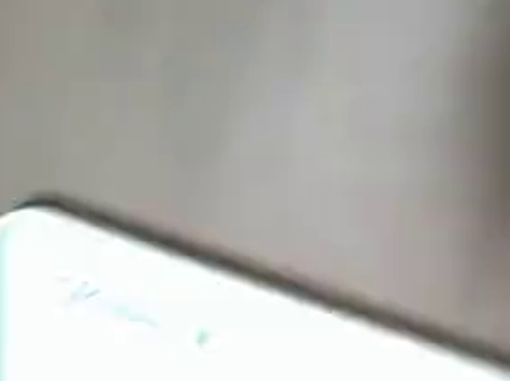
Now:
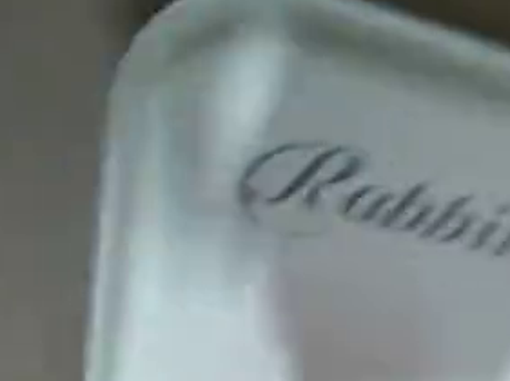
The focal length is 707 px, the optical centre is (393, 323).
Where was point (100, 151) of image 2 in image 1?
out of view
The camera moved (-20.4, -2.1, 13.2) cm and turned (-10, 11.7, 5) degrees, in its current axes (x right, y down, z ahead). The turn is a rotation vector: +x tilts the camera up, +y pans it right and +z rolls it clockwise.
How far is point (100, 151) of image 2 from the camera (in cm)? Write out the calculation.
In image 1: out of view, so can't triangulate
Depth by eye ≈ 16.6 cm
